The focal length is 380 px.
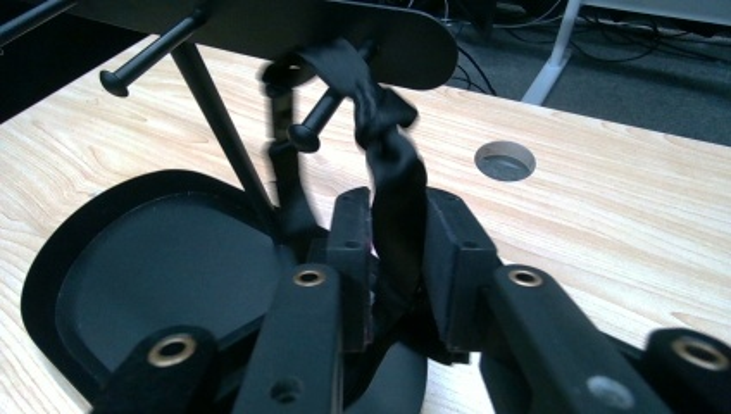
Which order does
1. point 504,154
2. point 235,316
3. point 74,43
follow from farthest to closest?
point 74,43 → point 504,154 → point 235,316

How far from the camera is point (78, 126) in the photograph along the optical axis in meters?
0.425

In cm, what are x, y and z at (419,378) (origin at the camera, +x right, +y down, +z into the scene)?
(3.2, 9.7, 21.3)

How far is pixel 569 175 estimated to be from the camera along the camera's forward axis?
300mm

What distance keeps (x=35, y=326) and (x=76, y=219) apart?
0.087 meters

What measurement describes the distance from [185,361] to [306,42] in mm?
91

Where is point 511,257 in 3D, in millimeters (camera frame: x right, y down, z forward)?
(102, 35, 259)

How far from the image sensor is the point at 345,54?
0.093 meters

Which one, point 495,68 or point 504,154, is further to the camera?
point 495,68

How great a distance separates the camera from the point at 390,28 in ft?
0.333

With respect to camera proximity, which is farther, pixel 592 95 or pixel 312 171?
pixel 592 95

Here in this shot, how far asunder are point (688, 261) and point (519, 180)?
122 millimetres

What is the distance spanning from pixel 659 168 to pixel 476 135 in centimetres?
14.4

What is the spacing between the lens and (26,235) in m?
0.326

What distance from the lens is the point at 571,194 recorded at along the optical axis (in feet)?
0.945

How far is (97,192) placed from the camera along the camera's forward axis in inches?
13.85

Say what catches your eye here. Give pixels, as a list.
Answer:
- black strap [392, 163]

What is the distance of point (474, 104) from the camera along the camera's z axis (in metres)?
0.371
